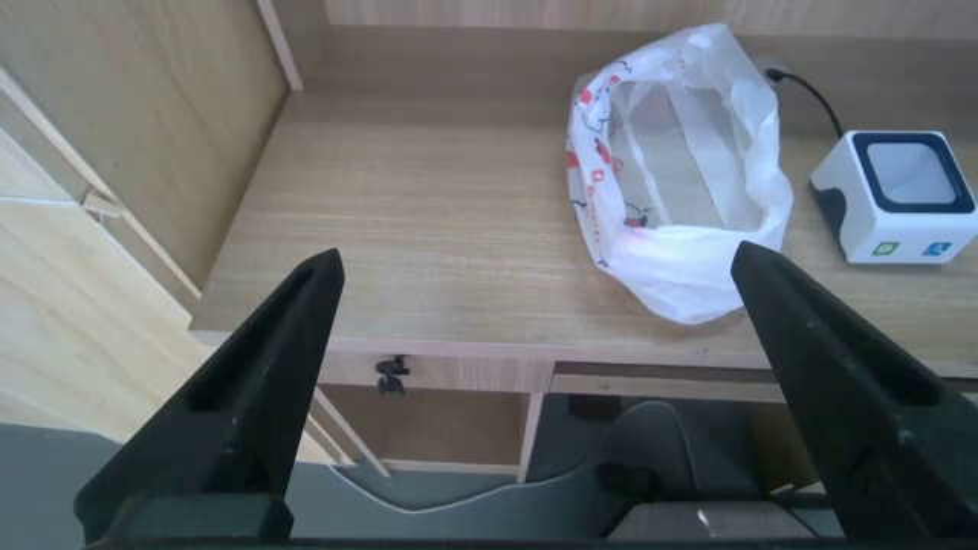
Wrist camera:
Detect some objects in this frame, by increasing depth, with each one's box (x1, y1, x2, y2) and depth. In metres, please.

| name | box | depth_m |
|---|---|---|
| white payment scanner box | [811, 131, 978, 264] | 0.444 |
| white plastic bag | [567, 24, 793, 324] | 0.557 |

